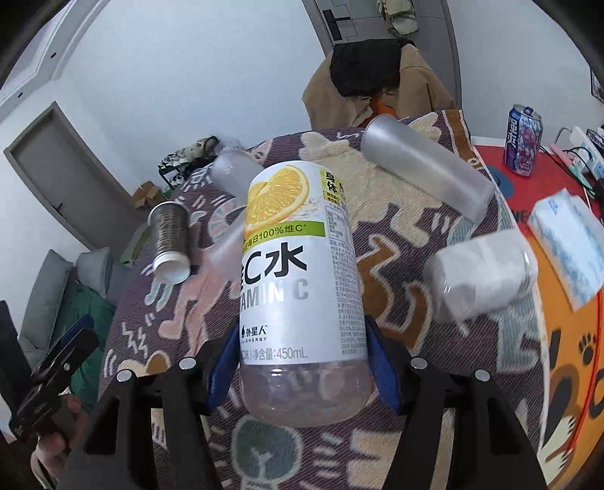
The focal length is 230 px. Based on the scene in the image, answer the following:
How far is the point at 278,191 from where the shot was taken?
0.113m

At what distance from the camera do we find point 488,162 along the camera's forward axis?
0.913 ft

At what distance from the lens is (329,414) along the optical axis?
8.0 centimetres

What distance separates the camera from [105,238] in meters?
1.850

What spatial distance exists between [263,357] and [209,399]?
0.027 metres

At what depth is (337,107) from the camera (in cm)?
77.3

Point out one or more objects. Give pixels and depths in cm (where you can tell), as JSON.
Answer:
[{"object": "clear container", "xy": [479, 279]}, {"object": "patterned cloth", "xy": [408, 271], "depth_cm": 23.2}, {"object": "blue can", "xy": [522, 141]}]

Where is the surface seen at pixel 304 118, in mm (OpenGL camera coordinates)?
(20, 1033, -1491)

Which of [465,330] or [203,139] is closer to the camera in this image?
[465,330]

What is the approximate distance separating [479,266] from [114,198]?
296.5 cm

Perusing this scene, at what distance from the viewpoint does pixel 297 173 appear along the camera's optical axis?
0.118 m

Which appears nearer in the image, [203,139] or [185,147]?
[203,139]

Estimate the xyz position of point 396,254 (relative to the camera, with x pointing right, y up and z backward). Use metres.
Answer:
(0.107, 0.003, -0.249)

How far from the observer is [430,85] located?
0.465 metres

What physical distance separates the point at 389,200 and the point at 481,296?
19.2 cm

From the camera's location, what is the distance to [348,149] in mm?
373

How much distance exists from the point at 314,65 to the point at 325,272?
1637mm

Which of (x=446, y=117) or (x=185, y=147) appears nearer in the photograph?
(x=446, y=117)
